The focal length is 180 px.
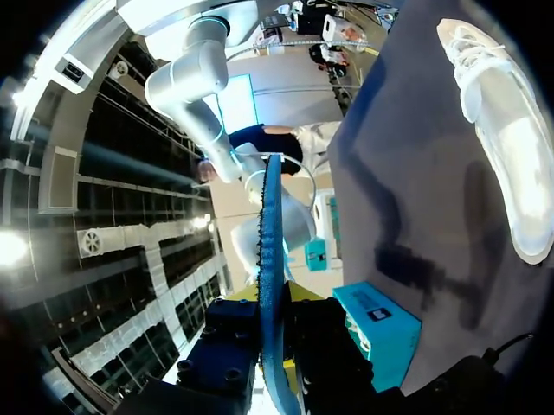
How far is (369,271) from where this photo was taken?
0.580 metres

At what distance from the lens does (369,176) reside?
525mm

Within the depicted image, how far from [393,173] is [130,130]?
5.890 m

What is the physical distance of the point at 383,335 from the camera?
10.75 inches

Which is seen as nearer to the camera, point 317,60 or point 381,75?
point 381,75

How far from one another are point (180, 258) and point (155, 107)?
6.646m

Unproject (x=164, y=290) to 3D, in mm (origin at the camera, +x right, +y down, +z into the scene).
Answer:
(-3501, 2465, 4612)

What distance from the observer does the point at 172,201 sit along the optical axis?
5.750 m

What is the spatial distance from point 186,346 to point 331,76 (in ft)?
27.329

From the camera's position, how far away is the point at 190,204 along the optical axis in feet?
22.249

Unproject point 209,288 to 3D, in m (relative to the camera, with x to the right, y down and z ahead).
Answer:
(-2.796, 3.277, 7.008)

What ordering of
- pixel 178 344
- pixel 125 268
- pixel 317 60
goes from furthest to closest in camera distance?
1. pixel 178 344
2. pixel 125 268
3. pixel 317 60

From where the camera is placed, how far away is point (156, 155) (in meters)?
4.777

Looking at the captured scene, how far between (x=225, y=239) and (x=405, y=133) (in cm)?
224.2

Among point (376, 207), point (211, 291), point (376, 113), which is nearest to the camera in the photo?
point (376, 113)

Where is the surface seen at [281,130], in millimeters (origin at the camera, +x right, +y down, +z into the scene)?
(46, -575, 1197)

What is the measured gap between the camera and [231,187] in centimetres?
214.0

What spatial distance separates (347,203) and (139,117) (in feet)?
19.984

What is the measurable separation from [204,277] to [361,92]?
24.685 ft

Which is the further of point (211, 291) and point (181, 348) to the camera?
point (211, 291)

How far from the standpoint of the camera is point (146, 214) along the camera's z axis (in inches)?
178.78

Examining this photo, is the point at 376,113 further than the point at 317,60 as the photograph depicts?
No

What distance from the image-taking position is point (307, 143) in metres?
1.159
